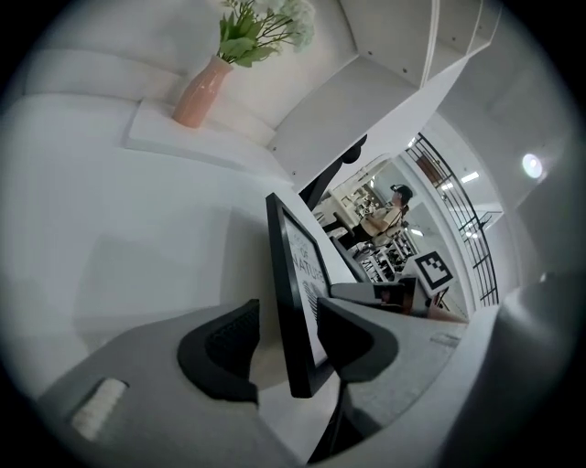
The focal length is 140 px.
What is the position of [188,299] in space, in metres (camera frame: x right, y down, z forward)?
(-0.078, 0.051, 0.086)

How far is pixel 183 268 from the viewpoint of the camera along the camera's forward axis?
96 mm

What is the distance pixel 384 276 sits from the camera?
3.557 m

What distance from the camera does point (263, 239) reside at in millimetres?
191

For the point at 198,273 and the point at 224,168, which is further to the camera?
the point at 224,168

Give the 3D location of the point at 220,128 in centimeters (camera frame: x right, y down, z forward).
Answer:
(-17.3, -25.9, 27.2)

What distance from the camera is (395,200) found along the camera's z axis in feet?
4.298

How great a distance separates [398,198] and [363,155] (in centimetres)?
67.2

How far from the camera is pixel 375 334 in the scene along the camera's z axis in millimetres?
53

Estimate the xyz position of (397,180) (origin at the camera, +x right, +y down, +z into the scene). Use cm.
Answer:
(298.2, -145.8, 313.3)

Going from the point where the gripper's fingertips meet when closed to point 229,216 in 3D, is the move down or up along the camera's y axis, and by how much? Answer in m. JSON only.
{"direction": "up", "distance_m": 0.075}

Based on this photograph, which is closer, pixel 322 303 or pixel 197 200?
pixel 322 303

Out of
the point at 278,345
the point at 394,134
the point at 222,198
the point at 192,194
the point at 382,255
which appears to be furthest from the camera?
the point at 382,255

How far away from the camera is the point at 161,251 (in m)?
0.088

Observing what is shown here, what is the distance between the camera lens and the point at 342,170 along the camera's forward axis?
111.0 cm

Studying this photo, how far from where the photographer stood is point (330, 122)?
0.337 metres

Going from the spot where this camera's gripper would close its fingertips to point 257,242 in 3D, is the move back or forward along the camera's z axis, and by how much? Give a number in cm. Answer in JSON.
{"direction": "forward", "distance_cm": 7.0}

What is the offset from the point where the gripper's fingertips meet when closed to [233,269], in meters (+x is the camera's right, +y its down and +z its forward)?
(-0.065, -0.016, 0.022)

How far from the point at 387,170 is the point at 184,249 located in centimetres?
462.4

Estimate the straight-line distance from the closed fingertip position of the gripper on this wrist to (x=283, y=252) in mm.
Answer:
39

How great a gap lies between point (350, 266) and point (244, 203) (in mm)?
467

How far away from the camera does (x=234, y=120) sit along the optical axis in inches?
12.04

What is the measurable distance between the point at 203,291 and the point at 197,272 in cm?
1.7

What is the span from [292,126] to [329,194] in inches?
43.56

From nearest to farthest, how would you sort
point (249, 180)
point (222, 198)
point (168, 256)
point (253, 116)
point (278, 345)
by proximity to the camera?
point (168, 256) < point (278, 345) < point (222, 198) < point (249, 180) < point (253, 116)

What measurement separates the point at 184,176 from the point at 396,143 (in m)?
1.921

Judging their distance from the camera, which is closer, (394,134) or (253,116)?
(253,116)
